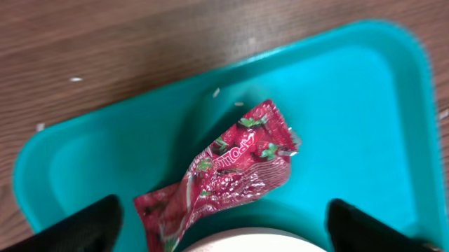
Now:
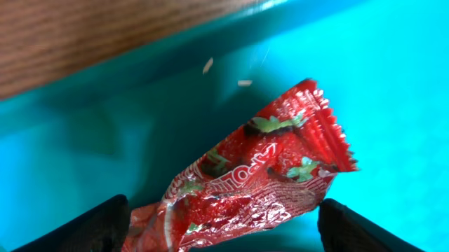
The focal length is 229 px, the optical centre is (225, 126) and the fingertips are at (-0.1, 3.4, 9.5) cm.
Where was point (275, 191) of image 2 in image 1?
[257, 170]
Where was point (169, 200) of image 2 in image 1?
[190, 173]
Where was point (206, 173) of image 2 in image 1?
[214, 152]
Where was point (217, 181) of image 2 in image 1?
[220, 158]
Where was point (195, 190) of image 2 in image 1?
[206, 168]
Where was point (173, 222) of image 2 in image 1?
[192, 188]
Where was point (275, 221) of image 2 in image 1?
[258, 193]
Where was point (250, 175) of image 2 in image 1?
[240, 154]
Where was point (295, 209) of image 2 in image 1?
[270, 184]
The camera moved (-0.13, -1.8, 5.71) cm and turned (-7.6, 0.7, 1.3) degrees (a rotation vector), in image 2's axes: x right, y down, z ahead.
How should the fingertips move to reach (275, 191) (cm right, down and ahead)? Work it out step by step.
Match in image 1: (257, 170)
Lens distortion: small
With the camera's turn undone = (257, 170) rotated by (7.6, -0.7, -1.3) degrees = (254, 138)
Parallax in y = 138 - 191 = -53 px
Pixels from centre = 138 - 126 = 12 px
Depth = (focal length * move down - pixels from centre * move ahead) / parallax = (229 * (-1.8) - 12 * 5.71) / (-53) = (-412.2 - 68.52) / (-53) = -480.72 / (-53) = 9.1 cm
Right of the camera = (x - centre x) * depth / focal length = (275 - 225) * 9.1 / 229 = 2.0 cm
Down from the camera = (y - centre y) * depth / focal length = (191 - 126) * 9.1 / 229 = 2.6 cm
Offset = (right, down, depth) - fingertips = (2.0, 2.6, 9.1) - (-0.1, 3.4, 9.5) = (2.1, -0.8, -0.4) cm
Between the fingers? maybe
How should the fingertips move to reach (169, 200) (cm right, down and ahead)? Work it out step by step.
Match in image 1: (190, 173)
Lens distortion: small
With the camera's turn undone = (190, 173) rotated by (7.6, -0.7, -1.3) degrees = (189, 143)
Parallax in y = 143 - 200 = -57 px
Pixels from centre = 143 - 126 = 17 px
Depth = (focal length * move down - pixels from centre * move ahead) / parallax = (229 * (-1.8) - 17 * 5.71) / (-57) = (-412.2 - 97.07) / (-57) = -509.27 / (-57) = 8.9 cm
Right of the camera = (x - centre x) * depth / focal length = (169 - 225) * 8.9 / 229 = -2.2 cm
Down from the camera = (y - centre y) * depth / focal length = (200 - 126) * 8.9 / 229 = 2.9 cm
Offset = (right, down, depth) - fingertips = (-2.2, 2.9, 8.9) - (-0.1, 3.4, 9.5) = (-2.1, -0.5, -0.6) cm
Between the fingers? maybe
